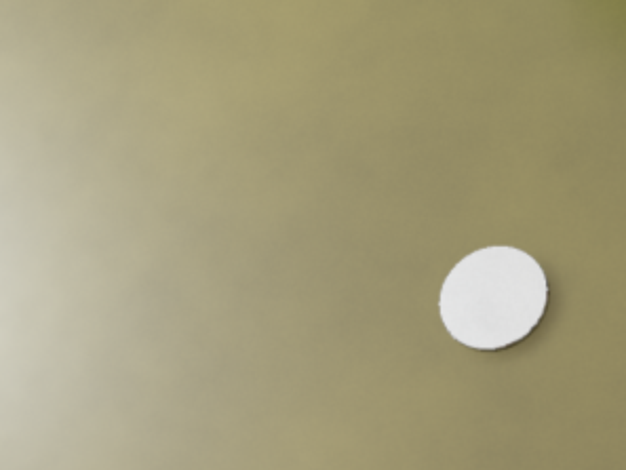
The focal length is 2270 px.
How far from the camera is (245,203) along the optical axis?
508mm

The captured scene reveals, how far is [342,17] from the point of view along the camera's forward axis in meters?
0.521

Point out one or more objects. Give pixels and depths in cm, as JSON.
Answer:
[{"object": "coin", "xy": [494, 298], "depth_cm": 47.3}]

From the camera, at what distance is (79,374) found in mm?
504

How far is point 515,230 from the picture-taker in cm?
48.0
